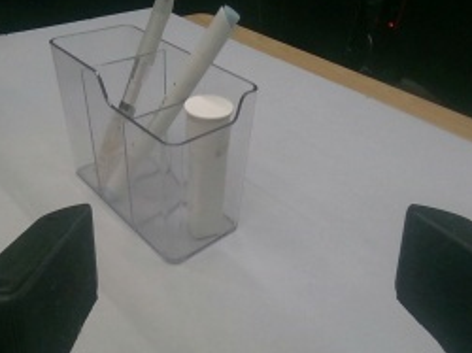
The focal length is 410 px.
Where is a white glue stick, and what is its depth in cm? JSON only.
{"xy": [208, 108], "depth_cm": 22.0}
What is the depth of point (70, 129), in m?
0.287
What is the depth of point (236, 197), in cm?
26.0
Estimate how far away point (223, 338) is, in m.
0.216
